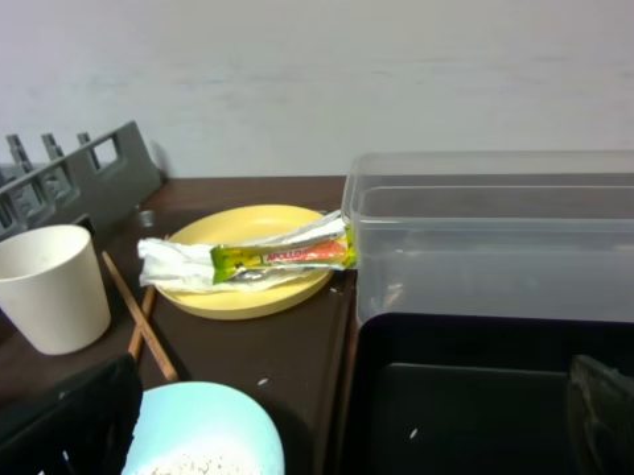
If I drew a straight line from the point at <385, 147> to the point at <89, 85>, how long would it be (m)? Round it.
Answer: Somewhere around 0.42 meters.
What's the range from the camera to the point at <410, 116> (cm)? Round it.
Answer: Somewhere near 56 centimeters.
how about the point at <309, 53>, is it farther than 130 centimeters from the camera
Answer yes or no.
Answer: No.
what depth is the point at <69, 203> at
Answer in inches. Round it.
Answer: Roughly 19 inches from the viewpoint.
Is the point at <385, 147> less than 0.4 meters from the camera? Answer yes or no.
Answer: No.
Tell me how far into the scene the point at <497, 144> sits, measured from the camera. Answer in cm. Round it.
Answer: The depth is 56 centimeters.
